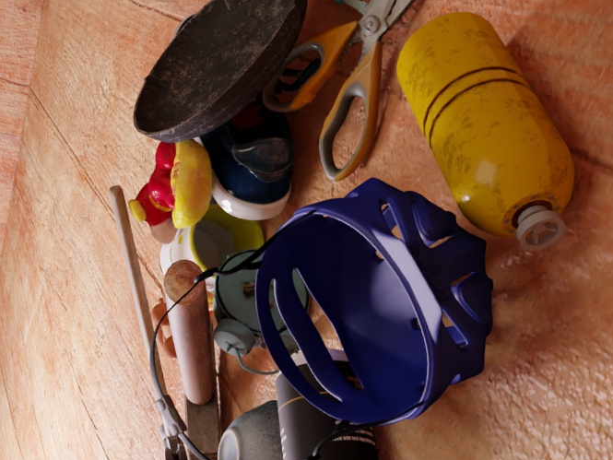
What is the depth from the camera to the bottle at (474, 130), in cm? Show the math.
Edge pixels: (433, 19), (547, 246)
Actual size parallel to the image plane ~ 15.5 cm
Size in pixels = sqrt((547 - 433)**2 + (246 - 19)**2) = 254 px
Focal length ~ 850 px
Distance = focal length * actual size / size in pixels = 850 * 15.5 / 254 = 51.9 cm
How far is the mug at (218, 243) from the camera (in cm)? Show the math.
Edge pixels: (160, 268), (258, 222)
Actual size parallel to the image plane ~ 11.5 cm
Size in pixels = sqrt((258 - 160)**2 + (268 - 222)**2) = 108 px
Distance = focal length * actual size / size in pixels = 850 * 11.5 / 108 = 90.5 cm
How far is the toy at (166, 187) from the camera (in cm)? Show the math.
Edge pixels: (201, 144), (153, 234)
Actual size parallel to the image plane ~ 10.1 cm
Size in pixels = sqrt((201 - 153)**2 + (234 - 144)**2) = 102 px
Distance = focal length * actual size / size in pixels = 850 * 10.1 / 102 = 84.2 cm
